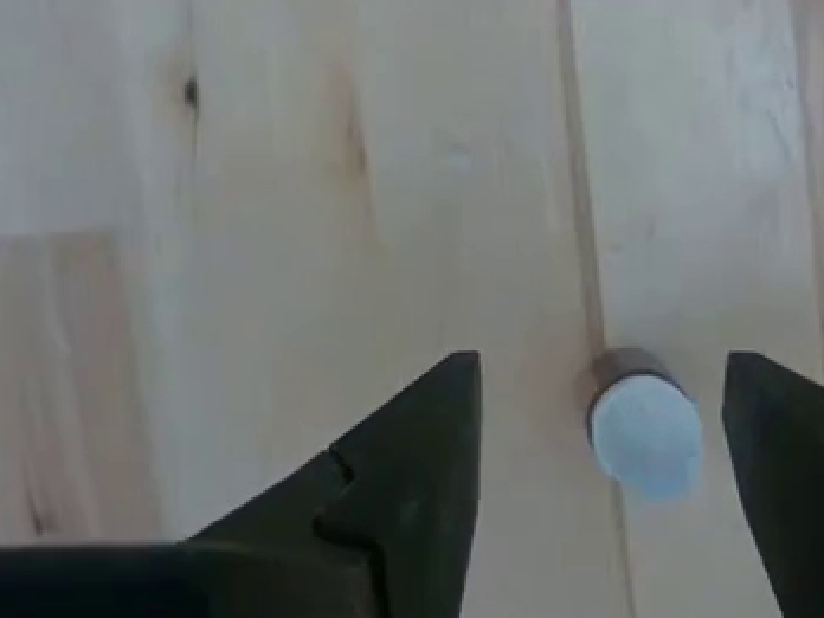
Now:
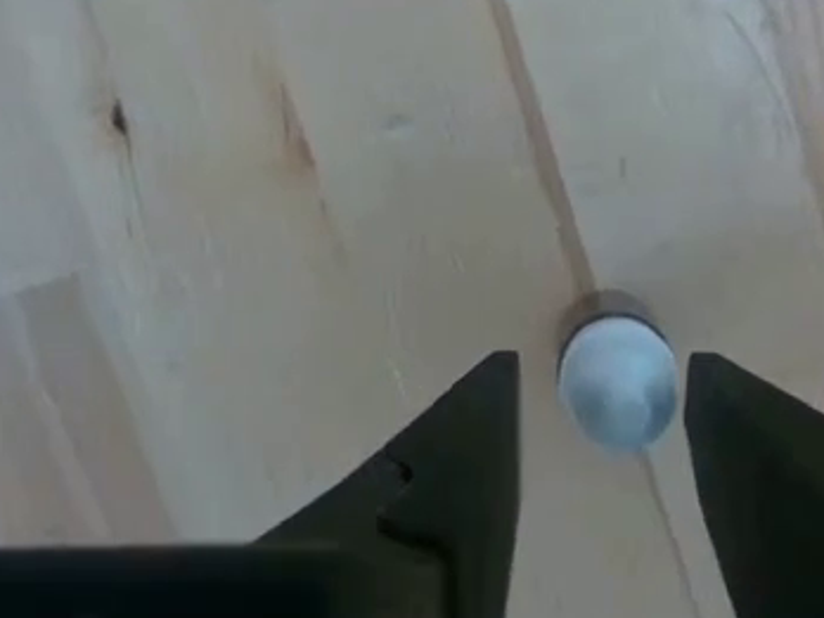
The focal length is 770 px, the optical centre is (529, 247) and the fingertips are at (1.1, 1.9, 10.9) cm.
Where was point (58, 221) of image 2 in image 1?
[109, 176]
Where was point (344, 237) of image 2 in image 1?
[384, 248]
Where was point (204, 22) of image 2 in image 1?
[293, 21]
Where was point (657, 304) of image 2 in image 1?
[670, 364]
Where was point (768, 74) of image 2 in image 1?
[795, 176]
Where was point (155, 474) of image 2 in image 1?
[150, 439]
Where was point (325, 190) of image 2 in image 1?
[374, 199]
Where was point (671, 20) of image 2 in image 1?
[719, 110]
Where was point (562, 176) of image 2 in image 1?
[594, 228]
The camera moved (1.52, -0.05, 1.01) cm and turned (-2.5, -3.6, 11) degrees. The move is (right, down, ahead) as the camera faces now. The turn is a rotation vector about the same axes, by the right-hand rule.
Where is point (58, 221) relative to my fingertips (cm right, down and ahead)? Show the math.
In image 1: (109, 176)
Lens distortion: small
With the camera's turn undone = (109, 176) rotated by (2.5, 3.6, -11) degrees = (160, 220)
Parallax in x = 160 - 58 = 102 px
Pixels from centre = 160 - 529 = -369 px
Depth = (focal length * move right - pixels from centre * move ahead) / parallax = (770 * 1.52 - (-369) * 1.01) / 102 = (1170.4 - (-372.69)) / 102 = 1543.09 / 102 = 15.1 cm
Right of the camera = (x - centre x) * depth / focal length = (58 - 529) * 15.1 / 770 = -9.2 cm
Down from the camera = (y - centre y) * depth / focal length = (221 - 247) * 15.1 / 770 = -0.5 cm
From the fingertips = (right, down, depth) - fingertips = (-9.2, -0.5, 15.1) - (1.1, 1.9, 10.9) = (-10.3, -2.4, 4.2) cm
Between the fingers? no
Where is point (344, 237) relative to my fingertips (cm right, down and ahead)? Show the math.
In image 1: (384, 248)
Lens distortion: small
With the camera's turn undone = (384, 248) rotated by (2.5, 3.6, -11) degrees = (433, 238)
Parallax in x = 433 - 344 = 89 px
Pixels from centre = 433 - 529 = -96 px
Depth = (focal length * move right - pixels from centre * move ahead) / parallax = (770 * 1.52 - (-96) * 1.01) / 89 = (1170.4 - (-96.96)) / 89 = 1267.36 / 89 = 14.2 cm
Right of the camera = (x - centre x) * depth / focal length = (344 - 529) * 14.2 / 770 = -3.4 cm
Down from the camera = (y - centre y) * depth / focal length = (237 - 247) * 14.2 / 770 = -0.2 cm
From the fingertips = (right, down, depth) - fingertips = (-3.4, -0.2, 14.2) - (1.1, 1.9, 10.9) = (-4.5, -2.1, 3.3) cm
Between the fingers? no
